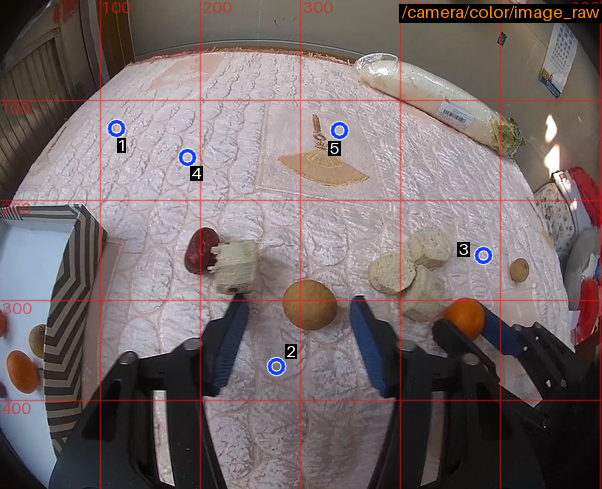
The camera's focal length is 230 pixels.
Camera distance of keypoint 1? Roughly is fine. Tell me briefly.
It's about 0.18 metres away.

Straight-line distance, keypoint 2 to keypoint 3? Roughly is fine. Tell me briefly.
I'd say 0.20 metres.

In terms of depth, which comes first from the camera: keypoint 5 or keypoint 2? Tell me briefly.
Keypoint 2, I think.

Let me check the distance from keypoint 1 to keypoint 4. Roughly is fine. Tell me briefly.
They're about 0.14 metres apart.

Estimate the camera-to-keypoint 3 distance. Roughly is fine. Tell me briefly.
0.17 metres or so.

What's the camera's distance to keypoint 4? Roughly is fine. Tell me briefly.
Somewhere near 0.17 metres.

